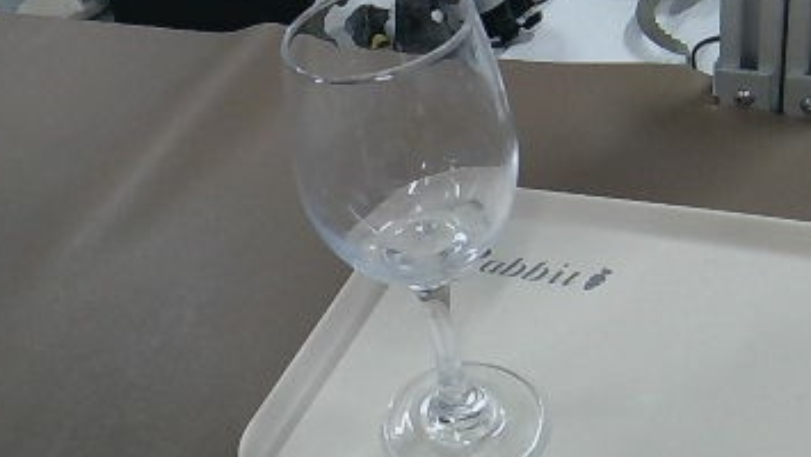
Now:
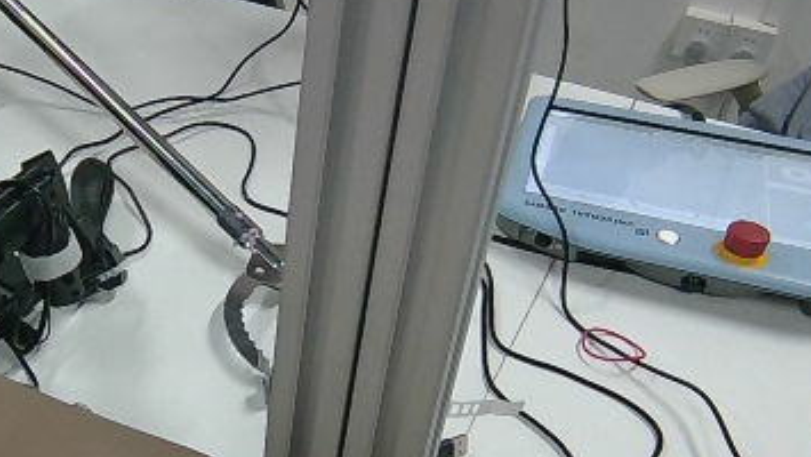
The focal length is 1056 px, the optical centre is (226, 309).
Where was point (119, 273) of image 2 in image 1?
[536, 12]
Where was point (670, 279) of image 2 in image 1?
out of view
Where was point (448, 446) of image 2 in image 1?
out of view
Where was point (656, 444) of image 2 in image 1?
out of view
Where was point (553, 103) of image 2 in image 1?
out of view
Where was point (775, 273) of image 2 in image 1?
out of view
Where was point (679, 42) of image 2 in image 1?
out of view
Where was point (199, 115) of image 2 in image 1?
out of view
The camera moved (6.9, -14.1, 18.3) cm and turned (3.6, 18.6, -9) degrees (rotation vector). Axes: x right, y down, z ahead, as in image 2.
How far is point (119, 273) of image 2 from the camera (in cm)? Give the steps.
Same point in image 1: (536, 12)
Lens distortion: small
With the camera's turn undone = (536, 12) rotated by (-3.6, -18.6, 9) degrees = (219, 117)
Disparity in y = 117 - 273 = -156 px
Pixels from centre = 117 - 309 = -192 px
Depth = (focal length * move down - pixels from centre * move ahead) / disparity = (1056 * (-14.1) - (-192) * 18.3) / (-156) = (-14889.6 - (-3513.6)) / (-156) = -11376 / (-156) = 72.9 cm
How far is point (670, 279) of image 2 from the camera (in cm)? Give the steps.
Same point in image 1: out of view, so can't triangulate
Depth: about 77.7 cm
